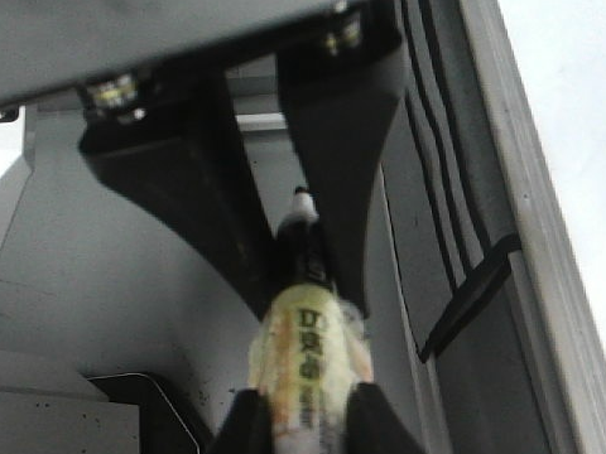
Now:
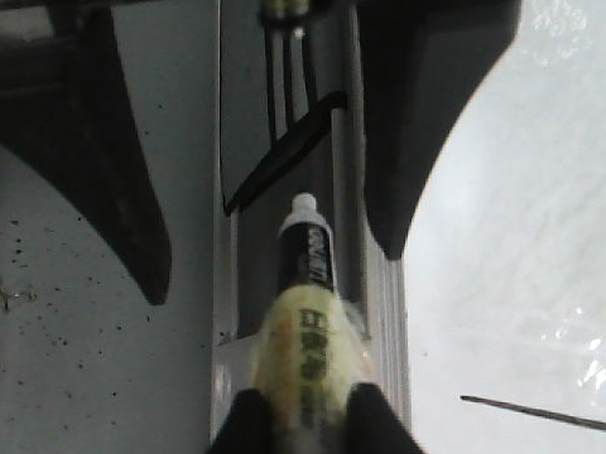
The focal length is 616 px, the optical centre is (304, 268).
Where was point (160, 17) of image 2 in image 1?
hidden
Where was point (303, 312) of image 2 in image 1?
moved
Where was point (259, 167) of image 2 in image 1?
[445, 314]
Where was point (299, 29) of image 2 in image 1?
moved
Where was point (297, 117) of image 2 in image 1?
[473, 264]
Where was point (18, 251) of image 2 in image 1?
hidden
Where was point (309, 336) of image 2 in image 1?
moved
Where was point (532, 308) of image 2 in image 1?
out of view
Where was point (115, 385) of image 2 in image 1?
out of view
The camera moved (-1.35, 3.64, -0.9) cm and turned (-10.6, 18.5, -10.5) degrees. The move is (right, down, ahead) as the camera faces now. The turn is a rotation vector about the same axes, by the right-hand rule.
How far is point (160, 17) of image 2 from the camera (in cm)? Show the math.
In image 1: hidden, so can't triangulate
Depth by eye ≈ 120.6 cm
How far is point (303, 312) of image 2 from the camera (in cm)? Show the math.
In image 1: it moved, so can't triangulate
Depth by eye ≈ 12.8 cm
